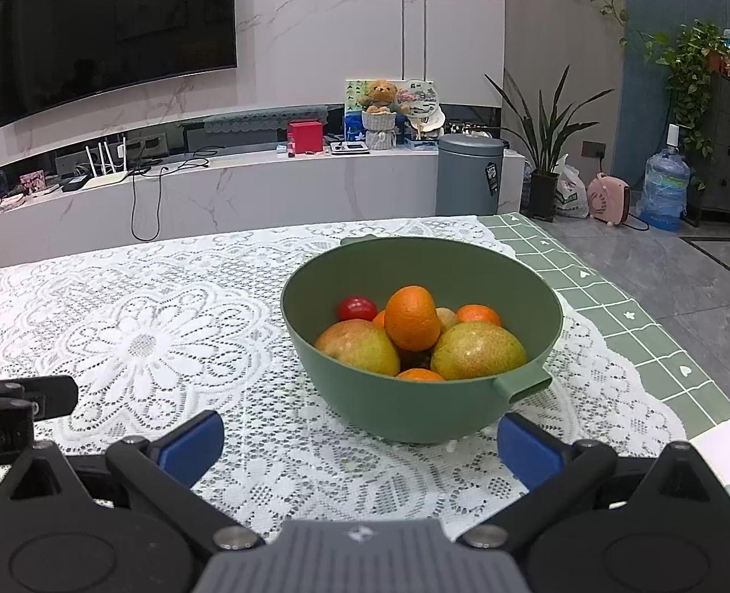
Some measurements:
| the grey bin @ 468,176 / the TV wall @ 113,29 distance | 1567mm. |
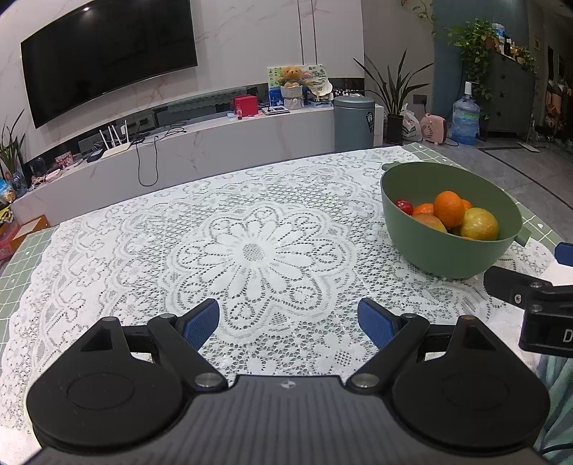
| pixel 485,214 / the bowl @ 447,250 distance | 112mm. |
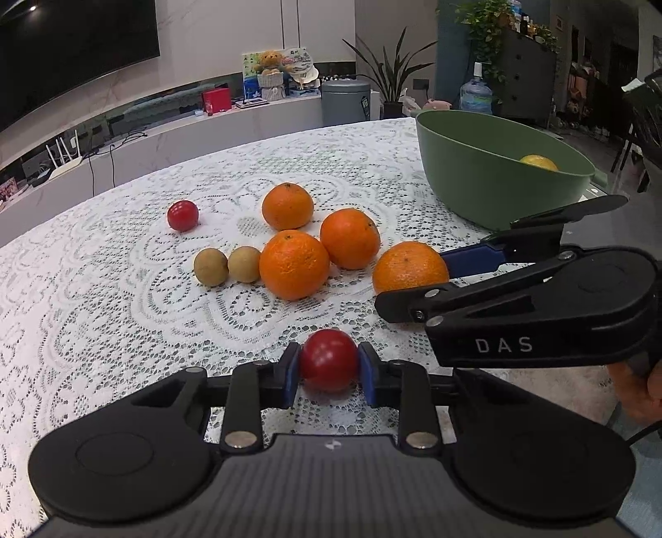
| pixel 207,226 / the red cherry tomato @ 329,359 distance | 211mm. |
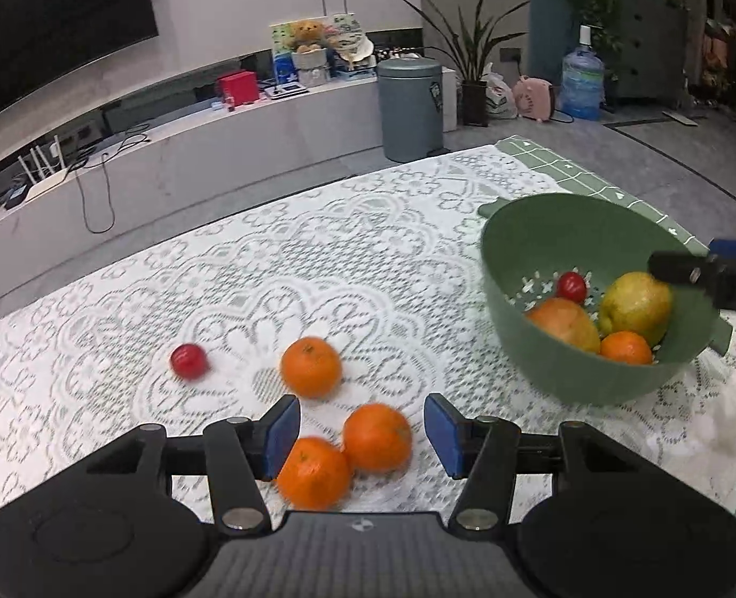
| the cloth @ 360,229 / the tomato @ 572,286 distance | 237mm. |
